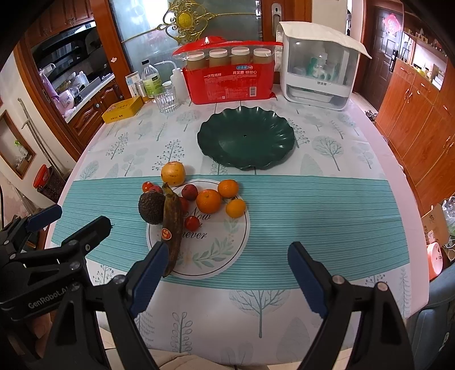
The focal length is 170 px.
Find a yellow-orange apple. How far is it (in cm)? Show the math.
Pixel: (173, 173)
Edges: (173, 160), (173, 186)
Apparent span = 186 - 160 = 26 px
True span: about 5.4 cm
Distance from the camera = focal length * true span / apparent span = 170 * 5.4 / 26 = 35.3 cm
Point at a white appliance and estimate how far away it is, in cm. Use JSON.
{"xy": [320, 64], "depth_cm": 37.8}
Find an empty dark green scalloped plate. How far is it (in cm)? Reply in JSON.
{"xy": [246, 138], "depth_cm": 42.4}
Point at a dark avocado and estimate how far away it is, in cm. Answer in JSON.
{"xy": [152, 207], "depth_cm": 28.3}
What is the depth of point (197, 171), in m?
0.391
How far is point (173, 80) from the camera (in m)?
0.533
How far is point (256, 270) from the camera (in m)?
0.270
